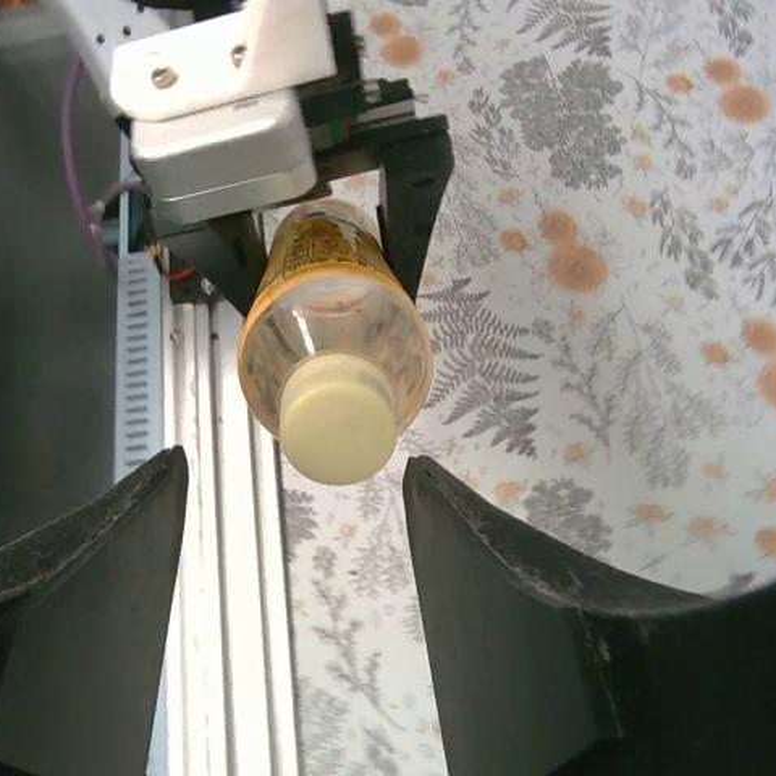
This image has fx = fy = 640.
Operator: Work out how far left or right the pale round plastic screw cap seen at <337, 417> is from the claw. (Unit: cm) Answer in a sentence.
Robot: For the fingers to line up with the pale round plastic screw cap seen at <337, 417>, the hand should shift 1.0 centimeters right.
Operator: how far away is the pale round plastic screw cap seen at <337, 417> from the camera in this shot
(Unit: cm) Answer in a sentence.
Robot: The scene depth at the pale round plastic screw cap seen at <337, 417> is 15.3 centimeters.
